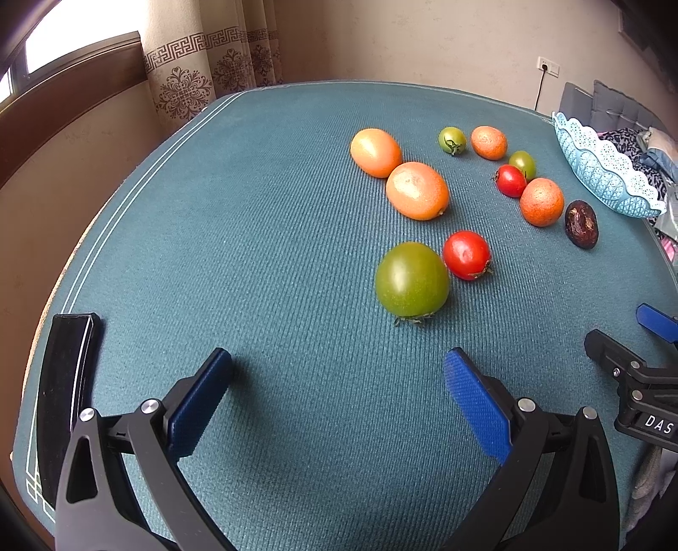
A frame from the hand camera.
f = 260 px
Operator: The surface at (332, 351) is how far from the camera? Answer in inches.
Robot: 4.7 in
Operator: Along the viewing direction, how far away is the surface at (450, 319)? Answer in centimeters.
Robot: 12.6 cm
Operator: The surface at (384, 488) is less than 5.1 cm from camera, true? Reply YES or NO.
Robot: NO
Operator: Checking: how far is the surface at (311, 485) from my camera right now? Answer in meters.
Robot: 0.084 m
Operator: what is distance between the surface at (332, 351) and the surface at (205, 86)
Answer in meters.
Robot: 0.645 m
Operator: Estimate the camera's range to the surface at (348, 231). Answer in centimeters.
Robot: 16.1 cm
